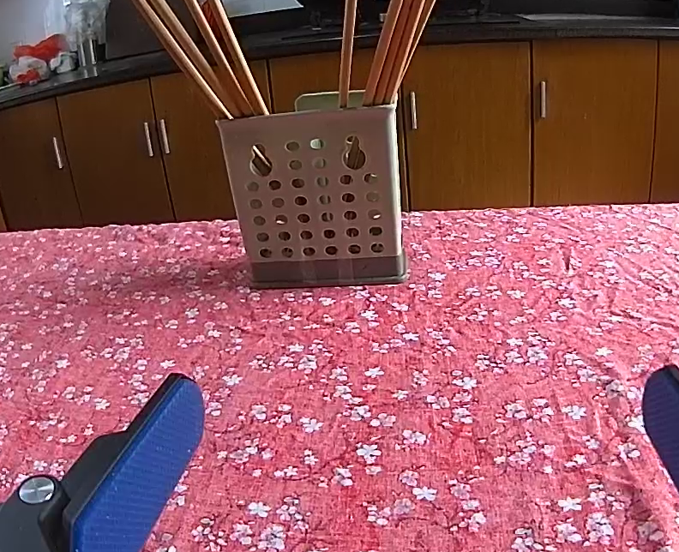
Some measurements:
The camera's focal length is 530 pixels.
The estimated depth of the spot at (532, 151) from the camera is 146.6 cm.
The Euclidean distance from the spot at (466, 189) to the spot at (612, 450) measures 137.8 cm.
Comparing how far the spot at (247, 123) and the spot at (449, 473) are from the camera, the nearer is the spot at (449, 473).
Of the spot at (193, 160) and the spot at (144, 437), the lower depth value goes to the spot at (144, 437).
Of the spot at (612, 450) and the spot at (466, 189), the shallower in depth is the spot at (612, 450).
